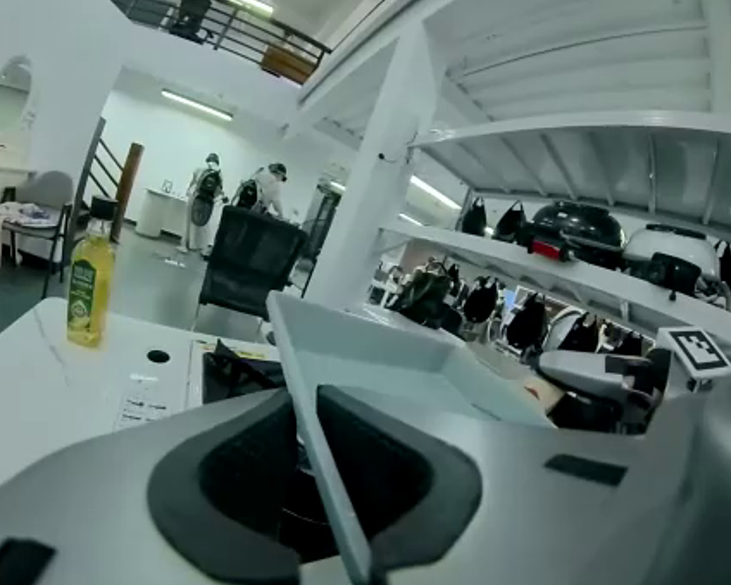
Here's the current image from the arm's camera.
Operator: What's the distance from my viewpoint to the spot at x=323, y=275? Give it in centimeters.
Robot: 133.3 centimeters
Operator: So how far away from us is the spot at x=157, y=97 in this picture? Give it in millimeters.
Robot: 2386 millimeters
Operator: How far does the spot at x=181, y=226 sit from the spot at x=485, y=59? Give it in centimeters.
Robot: 421.0 centimeters
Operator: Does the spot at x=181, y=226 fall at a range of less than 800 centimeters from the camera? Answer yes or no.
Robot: Yes
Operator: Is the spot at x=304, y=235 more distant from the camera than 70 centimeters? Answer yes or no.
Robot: Yes
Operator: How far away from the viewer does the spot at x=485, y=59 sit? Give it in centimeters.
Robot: 147.4 centimeters
